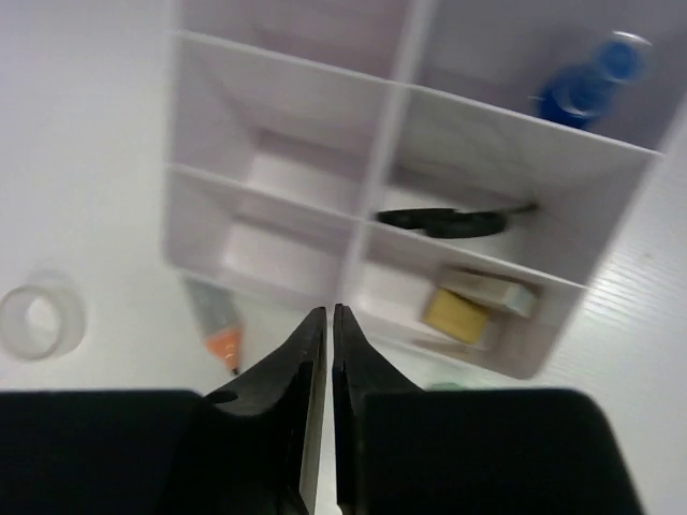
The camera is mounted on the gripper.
Pick the nearer of the point at [419, 96] and the point at [156, 378].
A: the point at [419, 96] B: the point at [156, 378]
A

What's the camera's distance to the point at [53, 204]?
A: 53 cm B: 29 cm
B

Say the depth of the point at [221, 343].
A: 13 cm B: 26 cm C: 19 cm
B

Which is farther out, the point at [442, 145] or the point at [262, 355]?
A: the point at [442, 145] B: the point at [262, 355]
B

what is distance of the point at [276, 50] to the camera
A: 16 cm B: 5 cm C: 28 cm D: 9 cm
C

What distance separates the point at [419, 96] from the point at [156, 378]?
A: 16 cm B: 24 cm
B

